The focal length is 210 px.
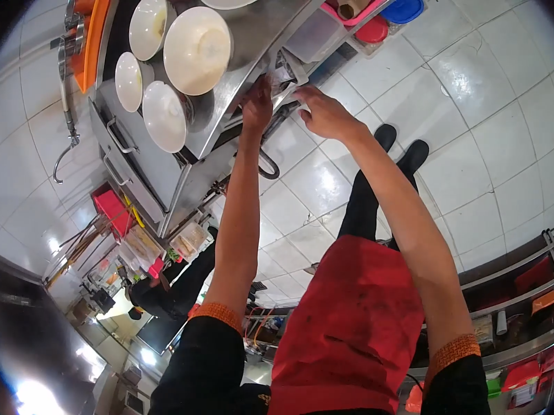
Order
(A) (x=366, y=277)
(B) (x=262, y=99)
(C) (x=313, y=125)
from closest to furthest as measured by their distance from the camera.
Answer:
1. (C) (x=313, y=125)
2. (B) (x=262, y=99)
3. (A) (x=366, y=277)

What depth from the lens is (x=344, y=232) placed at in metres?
0.726

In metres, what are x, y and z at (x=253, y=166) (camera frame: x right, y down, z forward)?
(-0.047, -0.079, 0.408)

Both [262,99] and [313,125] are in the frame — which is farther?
[262,99]

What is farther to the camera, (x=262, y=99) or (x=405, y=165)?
(x=405, y=165)

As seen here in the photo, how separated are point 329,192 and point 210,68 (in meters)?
1.195

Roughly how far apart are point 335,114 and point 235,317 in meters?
0.354

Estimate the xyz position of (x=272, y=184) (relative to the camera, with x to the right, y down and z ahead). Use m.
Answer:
(-0.033, -0.166, 1.535)

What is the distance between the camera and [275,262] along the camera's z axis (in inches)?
83.90

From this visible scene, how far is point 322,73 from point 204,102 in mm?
620

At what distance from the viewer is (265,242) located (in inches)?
78.60

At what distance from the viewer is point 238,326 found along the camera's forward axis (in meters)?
0.266

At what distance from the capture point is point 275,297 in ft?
8.825

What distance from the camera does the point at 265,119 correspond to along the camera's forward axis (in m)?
0.419

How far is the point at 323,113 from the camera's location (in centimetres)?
32.8

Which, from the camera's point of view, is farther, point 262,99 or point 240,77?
point 262,99

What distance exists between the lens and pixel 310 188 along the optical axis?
142.5cm

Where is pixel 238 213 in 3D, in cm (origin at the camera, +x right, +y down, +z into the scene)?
(-6.9, 1.0, 37.4)

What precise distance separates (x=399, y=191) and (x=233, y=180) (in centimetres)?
28.9

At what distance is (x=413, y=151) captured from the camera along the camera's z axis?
2.839 ft

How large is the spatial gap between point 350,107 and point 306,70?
0.574 meters

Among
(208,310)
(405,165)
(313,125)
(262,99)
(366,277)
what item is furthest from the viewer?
(405,165)

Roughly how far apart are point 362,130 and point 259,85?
24.8 centimetres
